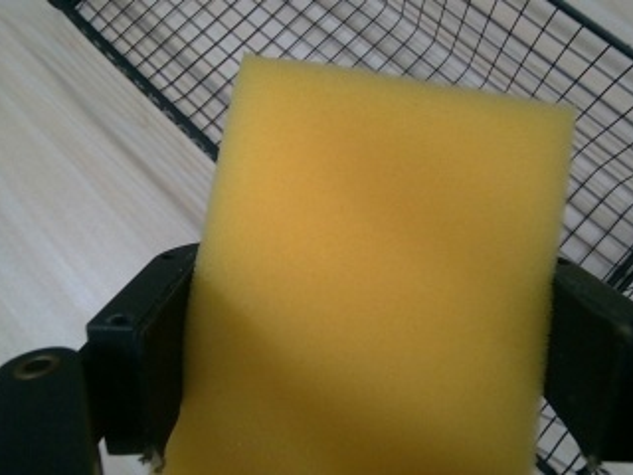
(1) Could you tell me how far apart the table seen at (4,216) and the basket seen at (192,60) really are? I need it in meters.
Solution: ~0.149 m
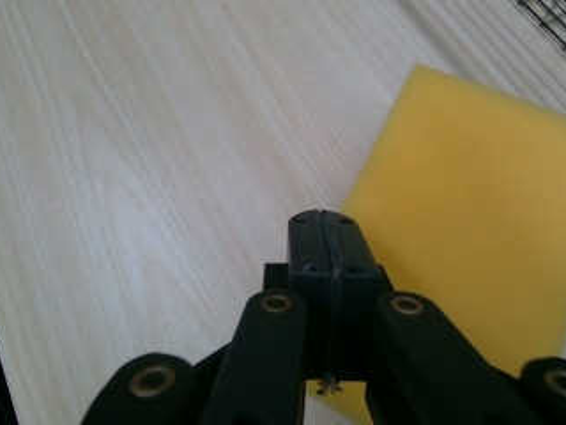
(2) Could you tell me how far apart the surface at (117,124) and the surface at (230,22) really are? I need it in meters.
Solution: ~0.070 m
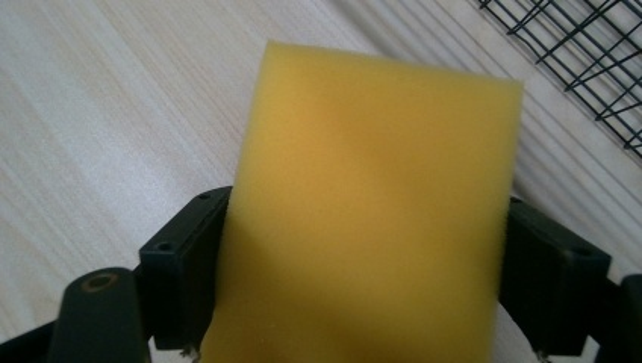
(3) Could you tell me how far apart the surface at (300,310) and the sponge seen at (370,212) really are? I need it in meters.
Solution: ~0.029 m
